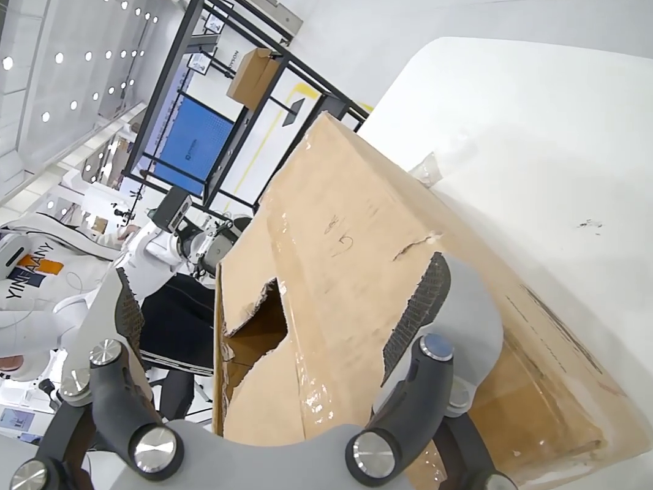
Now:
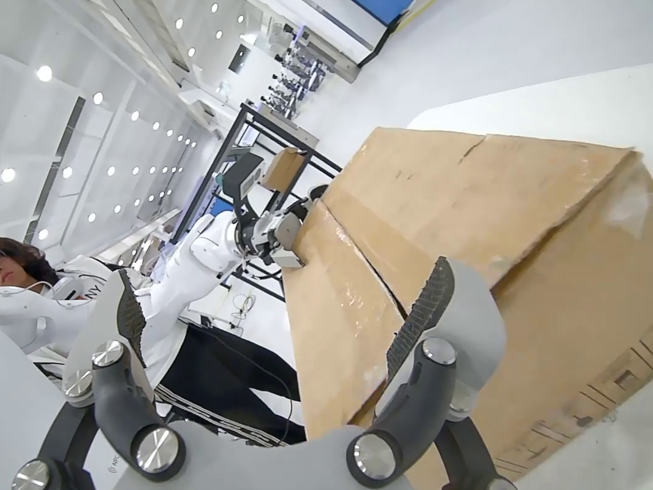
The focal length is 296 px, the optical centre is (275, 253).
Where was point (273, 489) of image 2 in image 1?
on the gripper
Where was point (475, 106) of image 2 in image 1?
[530, 57]
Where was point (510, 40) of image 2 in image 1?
out of view
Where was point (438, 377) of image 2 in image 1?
on the gripper
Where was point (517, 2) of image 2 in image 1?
out of view
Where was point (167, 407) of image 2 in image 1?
hidden
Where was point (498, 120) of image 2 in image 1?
[567, 100]
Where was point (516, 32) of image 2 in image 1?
out of view
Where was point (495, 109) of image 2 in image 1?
[565, 76]
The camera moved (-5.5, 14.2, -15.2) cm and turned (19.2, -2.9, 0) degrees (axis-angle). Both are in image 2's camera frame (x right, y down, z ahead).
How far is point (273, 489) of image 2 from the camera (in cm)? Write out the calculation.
Match in image 1: it moves with the camera, so can't triangulate
Depth ~ 5.4 cm
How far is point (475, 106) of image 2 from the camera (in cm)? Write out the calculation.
Match in image 1: (530, 57)
Lens distortion: too large to triangulate
Depth ~ 46.6 cm
